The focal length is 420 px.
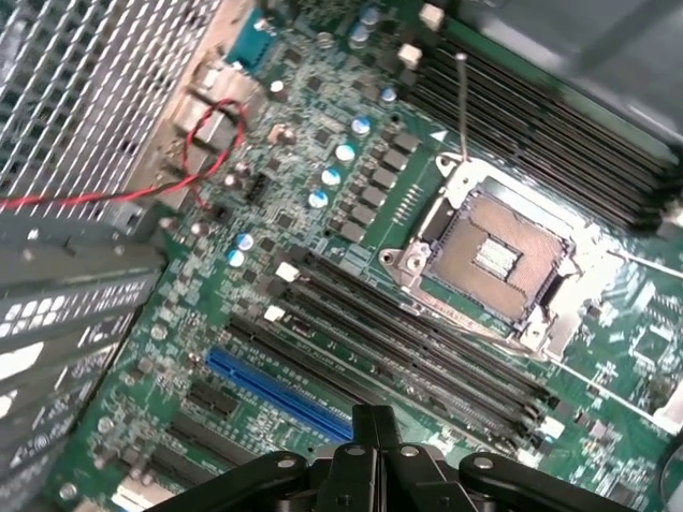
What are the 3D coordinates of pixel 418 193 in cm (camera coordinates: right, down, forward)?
(3.9, -3.1, 21.3)

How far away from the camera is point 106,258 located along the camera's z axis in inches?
6.98

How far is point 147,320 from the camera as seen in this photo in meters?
0.219

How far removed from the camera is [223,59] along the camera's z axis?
0.199 meters

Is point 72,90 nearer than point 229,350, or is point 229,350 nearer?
point 72,90

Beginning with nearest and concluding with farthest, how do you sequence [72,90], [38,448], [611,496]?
[72,90], [38,448], [611,496]

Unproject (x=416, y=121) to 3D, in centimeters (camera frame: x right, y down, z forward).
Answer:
(3.7, -6.7, 21.2)

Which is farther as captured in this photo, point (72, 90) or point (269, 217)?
point (269, 217)

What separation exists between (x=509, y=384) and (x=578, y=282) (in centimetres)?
6.2

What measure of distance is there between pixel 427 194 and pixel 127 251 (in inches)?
5.80

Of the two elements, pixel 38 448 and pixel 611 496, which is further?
pixel 611 496

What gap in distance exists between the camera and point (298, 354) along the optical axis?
0.209 metres

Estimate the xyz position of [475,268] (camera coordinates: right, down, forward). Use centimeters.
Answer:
(6.7, 0.6, 21.2)

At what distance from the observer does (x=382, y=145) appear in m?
0.212

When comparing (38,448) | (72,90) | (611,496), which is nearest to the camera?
(72,90)

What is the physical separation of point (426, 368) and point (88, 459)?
0.186 metres

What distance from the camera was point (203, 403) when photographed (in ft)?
0.690

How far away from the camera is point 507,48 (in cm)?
21.0

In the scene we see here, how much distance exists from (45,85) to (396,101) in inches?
5.81

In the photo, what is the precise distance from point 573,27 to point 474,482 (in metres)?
0.183

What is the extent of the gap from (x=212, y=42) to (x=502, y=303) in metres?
0.182

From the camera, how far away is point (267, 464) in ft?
0.320

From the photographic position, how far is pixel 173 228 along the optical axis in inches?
8.45
